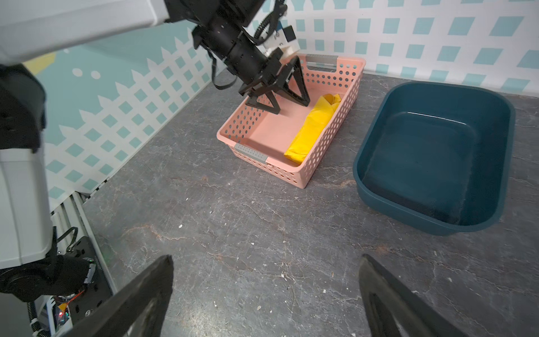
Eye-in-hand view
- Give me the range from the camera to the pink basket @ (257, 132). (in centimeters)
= 48.8
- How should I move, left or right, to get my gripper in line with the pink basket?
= left
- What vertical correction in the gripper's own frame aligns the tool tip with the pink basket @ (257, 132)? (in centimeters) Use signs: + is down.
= 7.0
